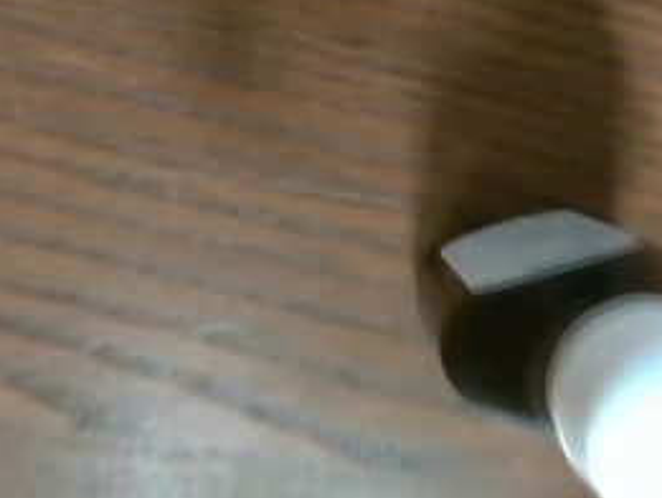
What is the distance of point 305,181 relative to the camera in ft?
0.697

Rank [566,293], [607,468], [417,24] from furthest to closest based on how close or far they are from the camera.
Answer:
[417,24] > [566,293] > [607,468]

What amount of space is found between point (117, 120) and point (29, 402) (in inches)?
3.04

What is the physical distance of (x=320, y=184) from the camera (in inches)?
8.37

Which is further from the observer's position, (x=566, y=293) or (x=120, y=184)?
(x=120, y=184)

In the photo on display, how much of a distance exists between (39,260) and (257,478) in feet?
0.263

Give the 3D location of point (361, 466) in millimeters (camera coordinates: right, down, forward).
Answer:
(9, 60, 224)

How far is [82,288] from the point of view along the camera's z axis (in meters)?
0.216

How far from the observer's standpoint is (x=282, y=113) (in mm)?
210

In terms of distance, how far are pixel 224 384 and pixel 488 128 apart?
0.096m

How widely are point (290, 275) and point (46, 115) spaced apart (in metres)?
0.070

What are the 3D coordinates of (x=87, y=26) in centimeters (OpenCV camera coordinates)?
(-5.7, -5.2, 20.7)

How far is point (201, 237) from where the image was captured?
8.45 inches

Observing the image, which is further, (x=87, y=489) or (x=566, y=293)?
(x=87, y=489)

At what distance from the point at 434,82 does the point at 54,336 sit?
4.60 inches

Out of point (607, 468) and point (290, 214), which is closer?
point (607, 468)

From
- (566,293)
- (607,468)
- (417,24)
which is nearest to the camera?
(607,468)

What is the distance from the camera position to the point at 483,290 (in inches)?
6.42

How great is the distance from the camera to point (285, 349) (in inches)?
8.61

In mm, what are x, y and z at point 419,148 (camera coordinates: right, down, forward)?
(23, -25, 212)

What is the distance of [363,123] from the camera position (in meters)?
0.211

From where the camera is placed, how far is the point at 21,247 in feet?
0.705
